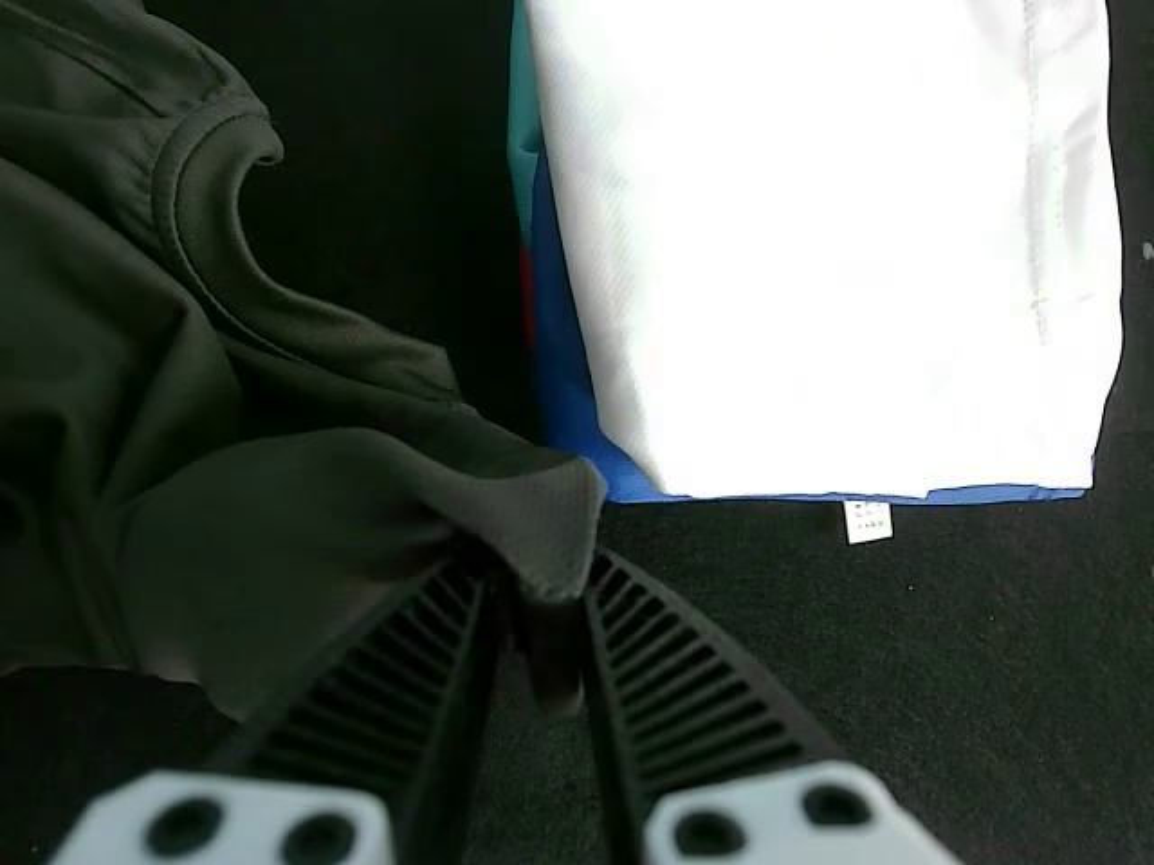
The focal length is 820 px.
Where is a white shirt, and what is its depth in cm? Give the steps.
Position in the image: (810, 235)
Edge pixels: (532, 252), (1122, 252)
Span in the image = 1122 − 532 = 590 px
Physical span ≈ 15.8 cm
Depth = focal length × physical span / span in the image = 820 × 15.8 / 590 = 22.0 cm
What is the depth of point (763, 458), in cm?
20.3
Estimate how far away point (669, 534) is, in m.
0.257
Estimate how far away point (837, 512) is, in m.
0.272
